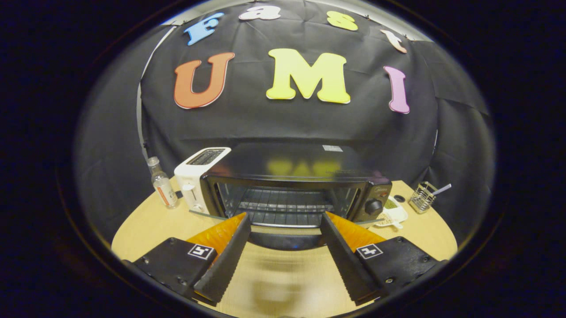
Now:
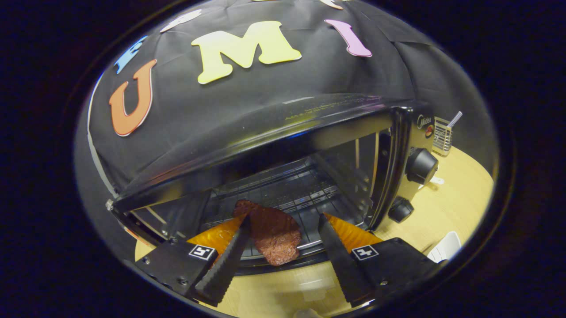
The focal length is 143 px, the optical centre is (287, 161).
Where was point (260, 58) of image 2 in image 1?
[318, 93]
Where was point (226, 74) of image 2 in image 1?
[289, 98]
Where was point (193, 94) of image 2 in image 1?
[258, 103]
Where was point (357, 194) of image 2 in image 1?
[341, 212]
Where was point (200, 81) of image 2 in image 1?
[267, 95]
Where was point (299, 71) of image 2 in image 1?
[342, 115]
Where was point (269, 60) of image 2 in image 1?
[324, 98]
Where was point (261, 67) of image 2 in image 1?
[316, 101]
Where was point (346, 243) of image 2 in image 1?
on the gripper
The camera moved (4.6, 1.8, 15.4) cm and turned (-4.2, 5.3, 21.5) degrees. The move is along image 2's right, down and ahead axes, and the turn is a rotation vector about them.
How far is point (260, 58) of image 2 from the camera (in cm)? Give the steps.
In image 1: (318, 93)
Lens distortion: too large to triangulate
Depth ~ 35.2 cm
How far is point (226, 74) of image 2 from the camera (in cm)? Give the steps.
In image 1: (289, 98)
Lens distortion: too large to triangulate
Depth ~ 34.9 cm
